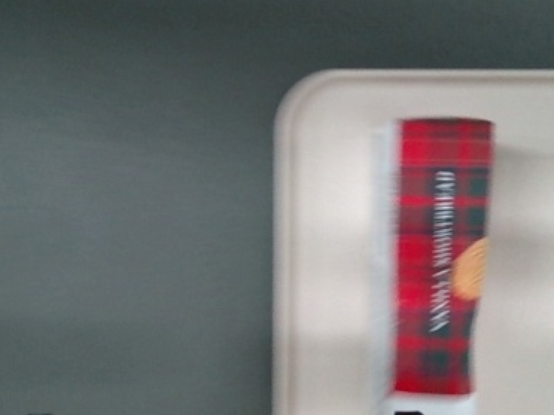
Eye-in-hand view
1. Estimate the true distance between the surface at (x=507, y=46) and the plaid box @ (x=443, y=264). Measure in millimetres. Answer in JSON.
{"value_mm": 159}
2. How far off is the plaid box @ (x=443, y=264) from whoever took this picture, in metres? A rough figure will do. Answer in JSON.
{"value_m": 0.25}
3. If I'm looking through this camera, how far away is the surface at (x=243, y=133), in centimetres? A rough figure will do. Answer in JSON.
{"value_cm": 35}
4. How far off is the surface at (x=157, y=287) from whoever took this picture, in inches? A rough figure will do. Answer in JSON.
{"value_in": 14}
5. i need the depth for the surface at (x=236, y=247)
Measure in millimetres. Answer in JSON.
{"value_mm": 352}
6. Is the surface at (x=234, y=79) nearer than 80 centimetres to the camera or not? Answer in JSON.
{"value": true}
